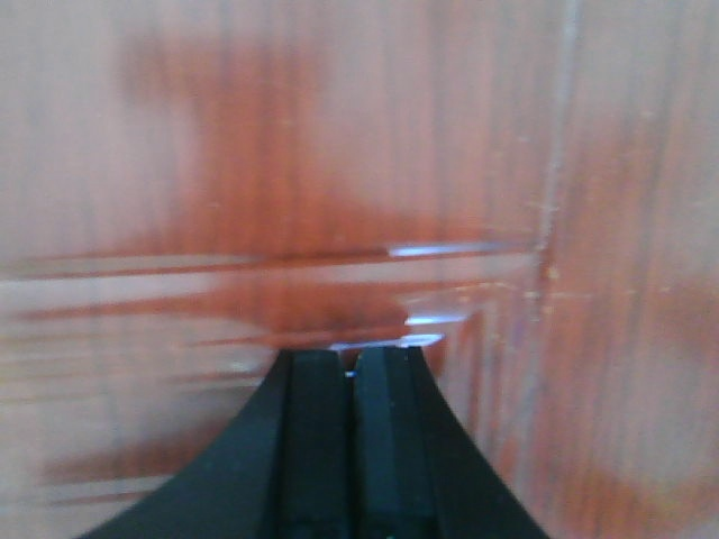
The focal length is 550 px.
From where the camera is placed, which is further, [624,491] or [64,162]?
[624,491]

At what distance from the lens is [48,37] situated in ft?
0.318

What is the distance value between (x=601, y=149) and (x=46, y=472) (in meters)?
0.138

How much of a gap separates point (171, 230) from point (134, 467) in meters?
0.055

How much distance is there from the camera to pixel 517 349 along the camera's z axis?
0.129 metres

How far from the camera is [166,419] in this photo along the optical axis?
0.121 meters

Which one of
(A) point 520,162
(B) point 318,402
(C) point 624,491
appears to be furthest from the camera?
(C) point 624,491

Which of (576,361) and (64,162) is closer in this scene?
(64,162)

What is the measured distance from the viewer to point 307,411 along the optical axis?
0.298 feet

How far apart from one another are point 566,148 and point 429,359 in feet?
0.179

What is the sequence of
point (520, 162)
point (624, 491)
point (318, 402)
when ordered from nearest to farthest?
point (318, 402) → point (520, 162) → point (624, 491)

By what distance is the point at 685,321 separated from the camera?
131 millimetres

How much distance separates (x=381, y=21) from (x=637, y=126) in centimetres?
5.9

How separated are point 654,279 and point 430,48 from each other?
73 mm

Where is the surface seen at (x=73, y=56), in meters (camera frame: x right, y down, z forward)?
(-0.048, -0.033, 0.099)

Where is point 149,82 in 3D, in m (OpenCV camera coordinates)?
(-0.036, -0.030, 0.103)

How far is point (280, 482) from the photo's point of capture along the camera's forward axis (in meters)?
0.073

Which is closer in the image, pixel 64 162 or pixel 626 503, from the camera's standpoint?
pixel 64 162

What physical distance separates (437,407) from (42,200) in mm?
81

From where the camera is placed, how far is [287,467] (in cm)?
7.9

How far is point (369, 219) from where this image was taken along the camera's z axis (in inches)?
4.50

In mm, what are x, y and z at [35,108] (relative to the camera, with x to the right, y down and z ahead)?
(-56, -25, 100)

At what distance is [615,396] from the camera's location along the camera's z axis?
135 mm
